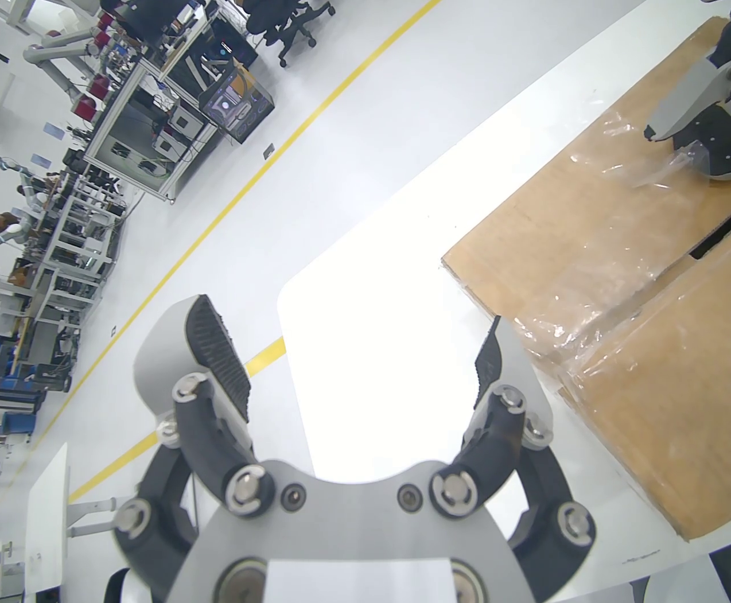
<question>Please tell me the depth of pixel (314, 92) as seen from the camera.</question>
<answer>2038 millimetres</answer>
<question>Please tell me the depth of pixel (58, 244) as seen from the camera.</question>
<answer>3255 millimetres</answer>
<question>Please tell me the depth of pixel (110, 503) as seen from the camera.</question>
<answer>1086 millimetres</answer>
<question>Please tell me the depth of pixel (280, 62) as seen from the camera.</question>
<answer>2503 millimetres</answer>
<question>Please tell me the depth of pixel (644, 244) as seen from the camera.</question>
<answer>176 millimetres</answer>
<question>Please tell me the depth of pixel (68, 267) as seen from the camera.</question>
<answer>3450 millimetres</answer>
